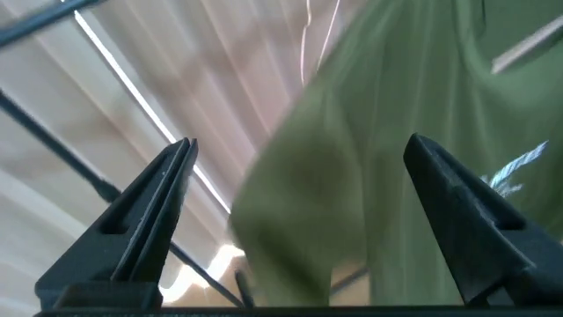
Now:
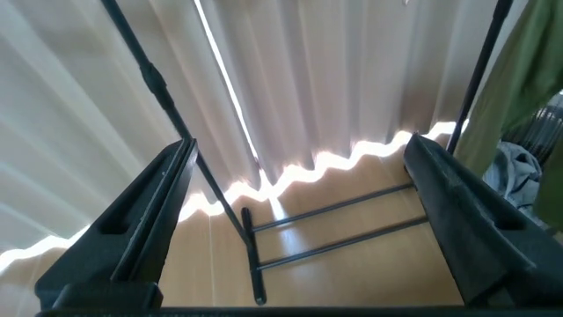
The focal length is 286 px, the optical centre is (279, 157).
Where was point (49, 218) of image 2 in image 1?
out of view
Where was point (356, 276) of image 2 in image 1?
out of view
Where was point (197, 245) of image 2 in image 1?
out of view
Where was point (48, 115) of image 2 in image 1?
[18, 236]
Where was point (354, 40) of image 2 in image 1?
[294, 99]
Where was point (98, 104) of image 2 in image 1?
[66, 213]
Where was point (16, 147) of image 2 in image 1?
out of view
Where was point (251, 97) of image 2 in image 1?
[213, 170]
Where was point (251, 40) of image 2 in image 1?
[198, 124]
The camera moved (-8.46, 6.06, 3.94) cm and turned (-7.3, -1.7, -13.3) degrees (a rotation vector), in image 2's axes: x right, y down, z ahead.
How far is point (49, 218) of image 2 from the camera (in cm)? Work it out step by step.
In image 1: out of view, so can't triangulate
Depth ~ 104.9 cm
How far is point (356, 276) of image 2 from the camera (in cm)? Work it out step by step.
In image 1: out of view, so can't triangulate
Depth ~ 96.0 cm
